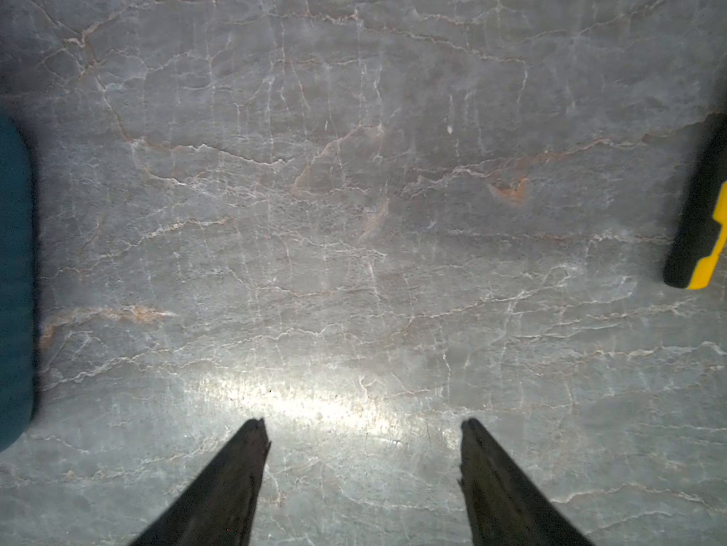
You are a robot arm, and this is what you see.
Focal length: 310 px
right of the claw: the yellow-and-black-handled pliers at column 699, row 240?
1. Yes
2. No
1
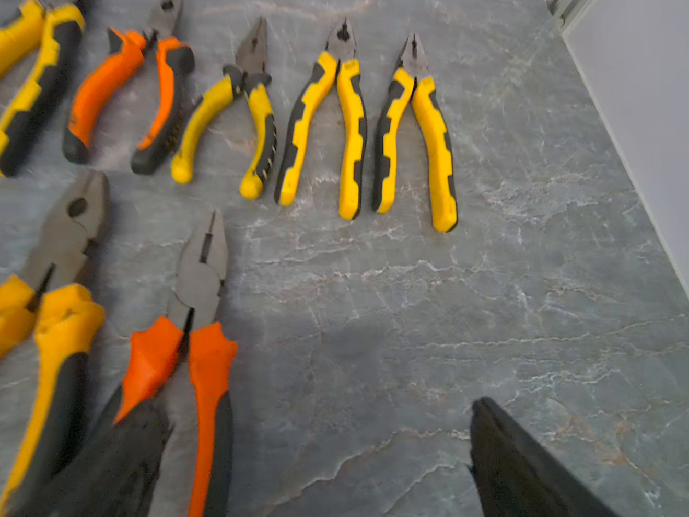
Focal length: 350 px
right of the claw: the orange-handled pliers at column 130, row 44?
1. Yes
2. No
2
